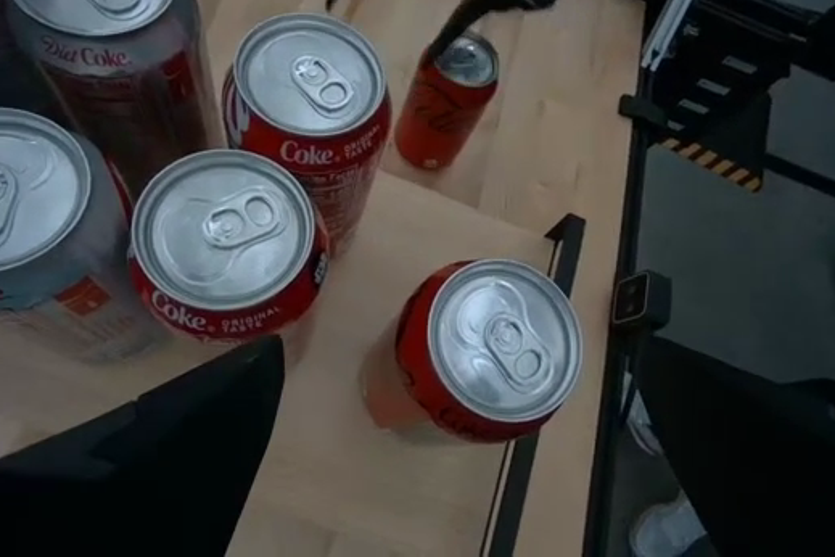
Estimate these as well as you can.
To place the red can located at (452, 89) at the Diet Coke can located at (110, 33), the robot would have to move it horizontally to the left in the image.
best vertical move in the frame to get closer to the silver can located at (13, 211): up
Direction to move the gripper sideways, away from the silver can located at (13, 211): right.
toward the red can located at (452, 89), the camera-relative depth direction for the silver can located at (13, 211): farther
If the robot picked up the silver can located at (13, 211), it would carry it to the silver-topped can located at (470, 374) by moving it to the right in the frame.
